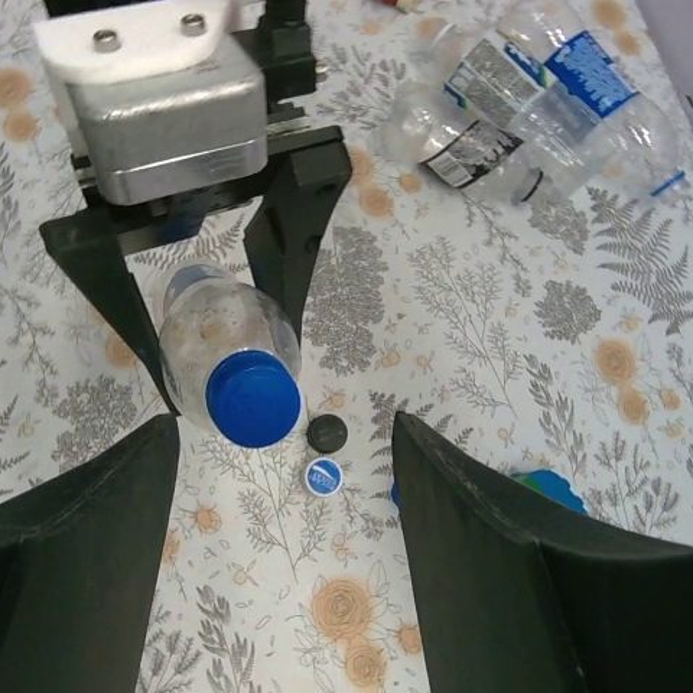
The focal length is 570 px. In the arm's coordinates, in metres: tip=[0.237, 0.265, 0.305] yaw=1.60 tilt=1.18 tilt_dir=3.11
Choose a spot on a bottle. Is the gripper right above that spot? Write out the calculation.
Bottle: pixel (426, 130)
Spot straight below the gripper: (268, 446)
Offset right in the picture ≈ 0.149 m
Offset up in the picture ≈ 0.290 m
Picture right, in the arm's axes = (cos(yaw), sin(yaw)) = (cos(1.60), sin(1.60)) = (-0.029, 1.000)
Picture up, in the arm's axes = (-sin(yaw), cos(yaw)) = (-1.000, -0.029)
Move = offset right × picture right + offset up × picture up = 0.149 × (-0.029, 1.000) + 0.290 × (-1.000, -0.029) = (-0.294, 0.141) m
Goal = tip + move = (0.237, 0.265) + (-0.294, 0.141) = (-0.057, 0.406) m
Distance to move = √((-0.294)² + 0.141²) = 0.326 m
Lined up (within 0.02 m)? 0.326 ≥ 0.02, so no
